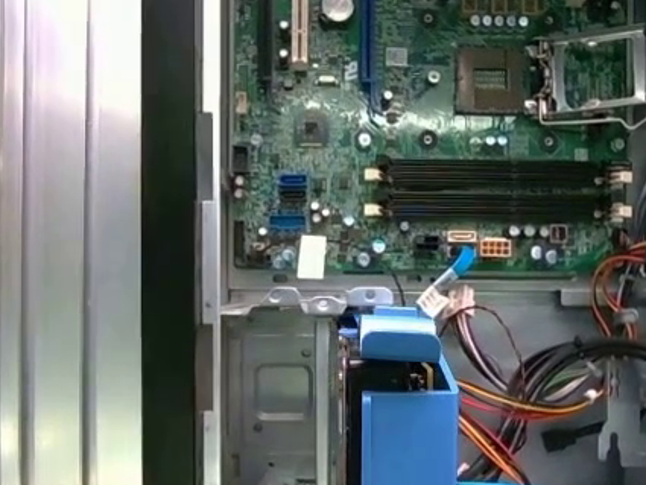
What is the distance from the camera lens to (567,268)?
0.366 m

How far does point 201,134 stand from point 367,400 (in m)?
0.135

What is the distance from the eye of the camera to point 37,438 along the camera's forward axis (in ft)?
1.259

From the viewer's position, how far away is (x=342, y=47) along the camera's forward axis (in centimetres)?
38.0

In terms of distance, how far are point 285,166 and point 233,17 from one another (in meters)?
0.096

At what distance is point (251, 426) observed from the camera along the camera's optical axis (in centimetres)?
37.5

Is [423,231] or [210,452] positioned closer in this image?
[210,452]

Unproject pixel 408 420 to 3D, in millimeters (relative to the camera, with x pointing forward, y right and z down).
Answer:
(120, 17, 36)

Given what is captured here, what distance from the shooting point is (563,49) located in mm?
368

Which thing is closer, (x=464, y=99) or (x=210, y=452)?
(x=210, y=452)

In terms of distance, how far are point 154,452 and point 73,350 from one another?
206 millimetres

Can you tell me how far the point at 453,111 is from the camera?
1.228ft

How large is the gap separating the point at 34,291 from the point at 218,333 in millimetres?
227

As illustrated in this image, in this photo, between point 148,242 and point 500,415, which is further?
point 500,415

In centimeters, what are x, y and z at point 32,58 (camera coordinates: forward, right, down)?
(40.3, -18.5, -11.7)

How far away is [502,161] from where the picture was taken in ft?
1.199

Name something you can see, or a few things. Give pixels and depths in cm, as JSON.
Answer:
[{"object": "disk", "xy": [406, 432], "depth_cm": 11.9}, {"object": "green motherboard", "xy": [443, 93], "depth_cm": 37.6}]

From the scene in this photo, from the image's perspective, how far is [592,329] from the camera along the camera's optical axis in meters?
0.374
